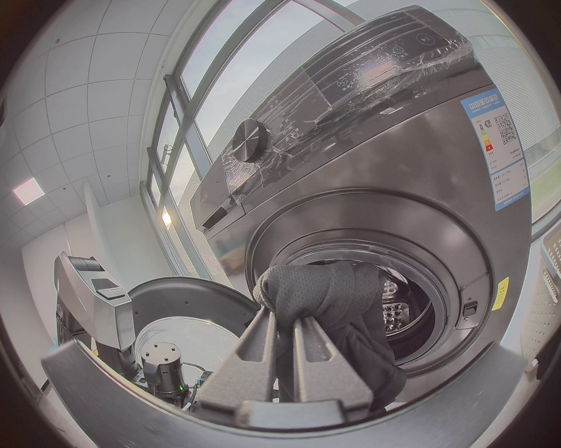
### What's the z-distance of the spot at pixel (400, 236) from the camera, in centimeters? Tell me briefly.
Depth: 14.4cm.

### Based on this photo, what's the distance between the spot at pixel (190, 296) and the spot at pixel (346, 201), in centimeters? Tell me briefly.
~33.9cm

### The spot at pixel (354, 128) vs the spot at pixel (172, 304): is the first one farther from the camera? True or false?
false

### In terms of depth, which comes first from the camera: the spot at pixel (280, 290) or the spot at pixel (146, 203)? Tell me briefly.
the spot at pixel (280, 290)

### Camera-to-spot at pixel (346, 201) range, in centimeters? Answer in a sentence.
It's roughly 16.2cm from the lens.

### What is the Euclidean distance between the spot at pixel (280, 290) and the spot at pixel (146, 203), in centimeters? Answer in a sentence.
It's about 435.8cm.

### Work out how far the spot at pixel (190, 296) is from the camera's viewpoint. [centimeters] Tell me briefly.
Roughly 27.4cm.

